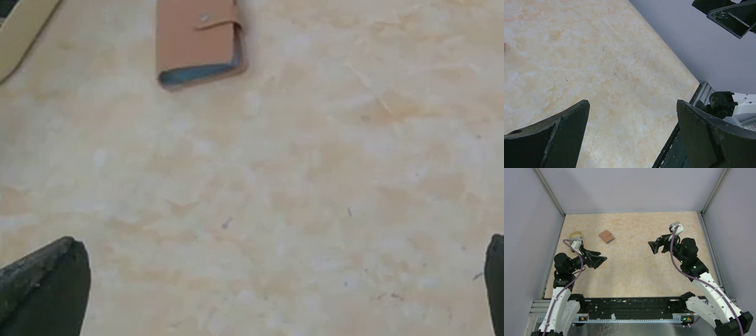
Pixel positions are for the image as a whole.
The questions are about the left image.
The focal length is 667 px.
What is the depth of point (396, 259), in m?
0.448
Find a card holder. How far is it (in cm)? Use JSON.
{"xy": [199, 34], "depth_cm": 56.9}
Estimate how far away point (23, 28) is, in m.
0.628
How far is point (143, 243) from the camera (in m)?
0.494
